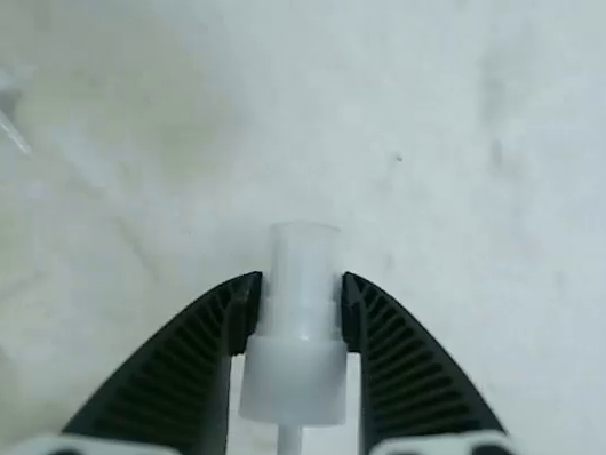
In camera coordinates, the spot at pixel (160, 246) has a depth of eight inches.
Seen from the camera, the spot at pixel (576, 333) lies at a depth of eight inches.
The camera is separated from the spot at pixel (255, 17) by seven inches.
